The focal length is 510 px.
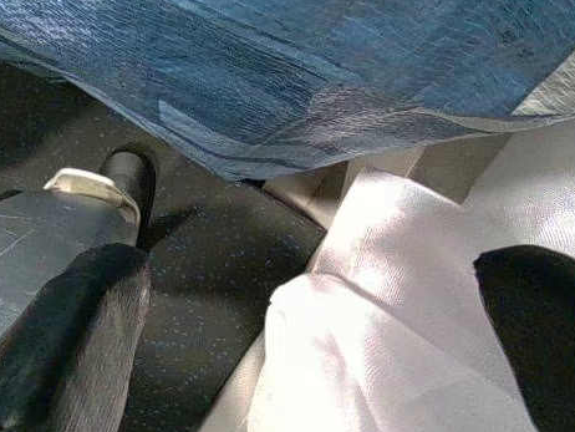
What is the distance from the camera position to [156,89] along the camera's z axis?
6.98 inches

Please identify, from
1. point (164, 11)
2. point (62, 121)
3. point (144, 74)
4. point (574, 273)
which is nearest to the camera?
point (574, 273)

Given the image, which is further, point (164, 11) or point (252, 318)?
point (252, 318)

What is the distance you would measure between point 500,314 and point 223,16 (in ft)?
0.28

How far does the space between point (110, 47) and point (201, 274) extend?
48.5 centimetres

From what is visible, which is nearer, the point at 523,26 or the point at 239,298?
the point at 523,26

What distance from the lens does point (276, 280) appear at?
2.090 ft

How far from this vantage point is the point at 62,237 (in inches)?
6.67

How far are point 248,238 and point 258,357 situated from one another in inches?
6.15

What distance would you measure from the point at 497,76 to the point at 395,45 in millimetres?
25

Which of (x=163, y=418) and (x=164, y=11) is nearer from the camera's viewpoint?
(x=164, y=11)

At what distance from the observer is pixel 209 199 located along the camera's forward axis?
60.0cm

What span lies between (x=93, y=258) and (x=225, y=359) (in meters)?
0.60

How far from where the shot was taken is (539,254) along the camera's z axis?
3.58 inches

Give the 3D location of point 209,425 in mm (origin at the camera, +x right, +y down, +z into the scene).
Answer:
(-102, 271, 655)

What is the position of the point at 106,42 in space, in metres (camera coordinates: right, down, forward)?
(-0.057, -0.054, 0.153)

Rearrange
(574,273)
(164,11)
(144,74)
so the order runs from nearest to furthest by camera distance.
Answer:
(574,273), (164,11), (144,74)

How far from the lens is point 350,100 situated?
0.15m

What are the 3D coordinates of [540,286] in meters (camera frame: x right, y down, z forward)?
(0.041, 0.011, 0.085)

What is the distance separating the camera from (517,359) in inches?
3.70

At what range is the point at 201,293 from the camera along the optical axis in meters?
0.63

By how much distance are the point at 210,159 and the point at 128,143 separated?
0.32m

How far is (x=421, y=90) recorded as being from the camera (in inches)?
5.09
